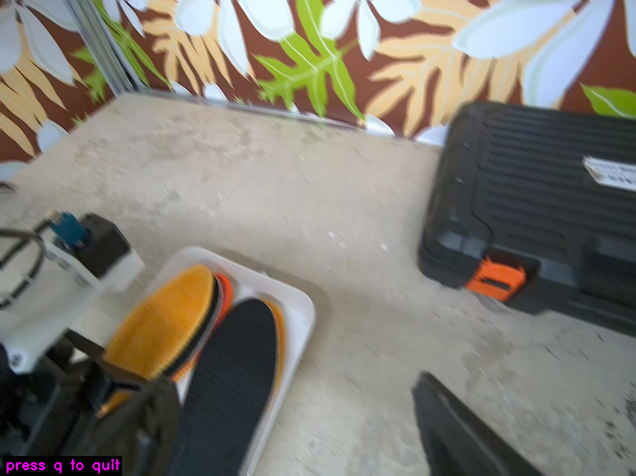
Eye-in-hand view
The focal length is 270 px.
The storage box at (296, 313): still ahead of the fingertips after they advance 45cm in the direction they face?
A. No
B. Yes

A.

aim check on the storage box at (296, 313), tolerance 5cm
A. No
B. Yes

A.

